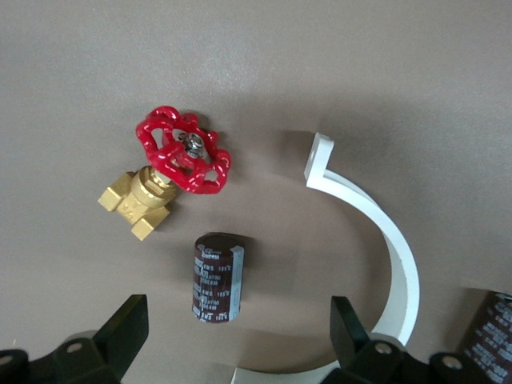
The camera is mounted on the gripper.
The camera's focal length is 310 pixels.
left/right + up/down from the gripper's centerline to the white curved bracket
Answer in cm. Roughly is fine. 9 centimetres right, 1 centimetre up
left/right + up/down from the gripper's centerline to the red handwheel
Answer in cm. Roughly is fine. 3 centimetres left, 8 centimetres up
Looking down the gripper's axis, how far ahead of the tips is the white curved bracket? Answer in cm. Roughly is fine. Roughly 1 centimetre
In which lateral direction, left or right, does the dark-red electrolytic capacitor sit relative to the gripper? Left
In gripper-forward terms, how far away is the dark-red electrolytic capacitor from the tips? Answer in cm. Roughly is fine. Roughly 1 centimetre
